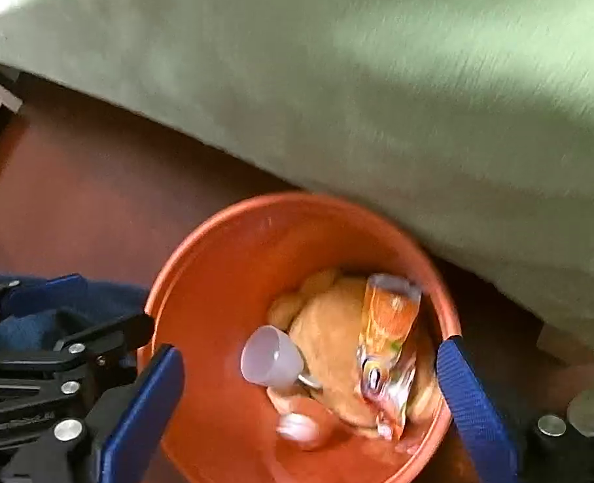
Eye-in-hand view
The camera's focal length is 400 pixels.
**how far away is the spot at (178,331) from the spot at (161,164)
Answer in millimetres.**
527 mm

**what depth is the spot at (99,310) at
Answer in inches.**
13.4 in

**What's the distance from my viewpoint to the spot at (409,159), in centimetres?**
15.9 cm

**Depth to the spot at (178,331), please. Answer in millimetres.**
334 mm

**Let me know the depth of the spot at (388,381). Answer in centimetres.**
31.1 cm

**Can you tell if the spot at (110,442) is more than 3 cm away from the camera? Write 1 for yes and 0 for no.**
1

